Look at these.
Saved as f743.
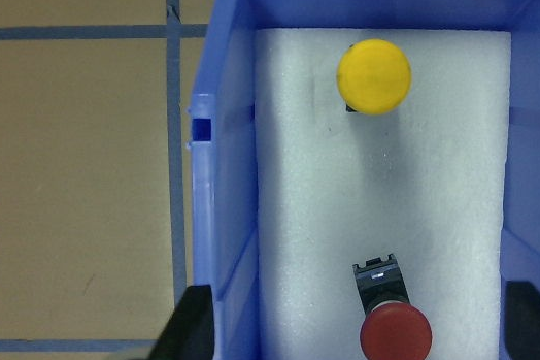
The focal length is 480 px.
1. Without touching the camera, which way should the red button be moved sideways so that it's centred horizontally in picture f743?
Left.
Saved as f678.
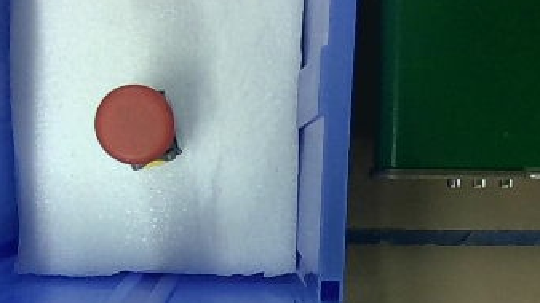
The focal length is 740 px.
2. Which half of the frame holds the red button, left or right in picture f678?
Left.
